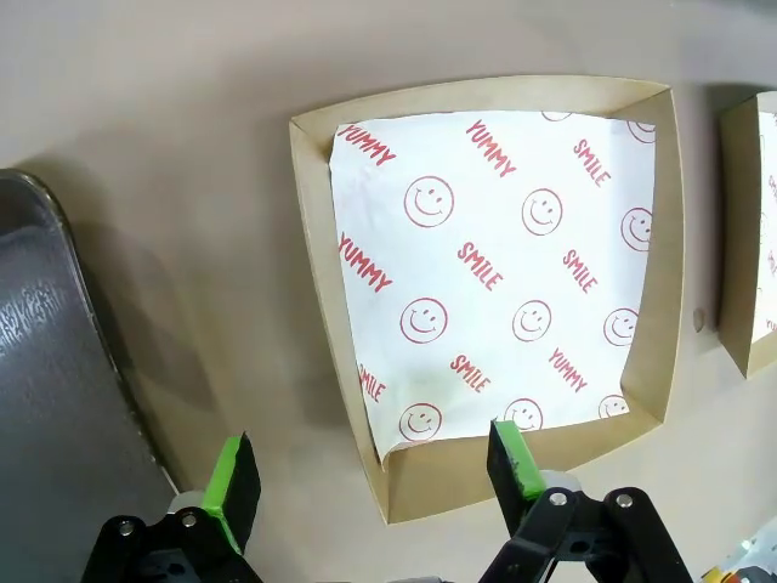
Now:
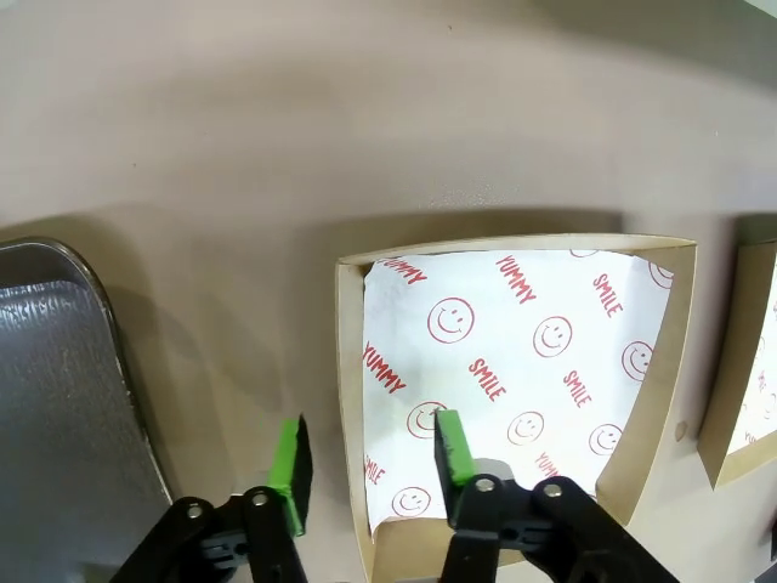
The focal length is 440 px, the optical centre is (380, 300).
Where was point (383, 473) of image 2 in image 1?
[383, 388]
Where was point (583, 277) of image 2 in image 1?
[561, 144]
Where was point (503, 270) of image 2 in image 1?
[475, 140]
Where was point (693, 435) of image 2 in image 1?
[713, 325]
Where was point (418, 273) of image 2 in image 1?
[385, 151]
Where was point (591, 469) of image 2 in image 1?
[613, 365]
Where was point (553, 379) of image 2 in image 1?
[551, 261]
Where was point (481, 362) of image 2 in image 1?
[470, 246]
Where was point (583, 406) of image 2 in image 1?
[590, 290]
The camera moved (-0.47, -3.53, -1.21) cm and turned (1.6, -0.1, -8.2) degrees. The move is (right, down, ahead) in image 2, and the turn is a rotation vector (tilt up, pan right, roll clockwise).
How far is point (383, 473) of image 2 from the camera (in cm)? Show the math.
Same point in image 1: (383, 388)
Lens distortion: too large to triangulate
Depth ~ 18.1 cm
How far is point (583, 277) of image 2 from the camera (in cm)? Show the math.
Same point in image 1: (561, 144)
Lens distortion: too large to triangulate
Depth ~ 16.4 cm
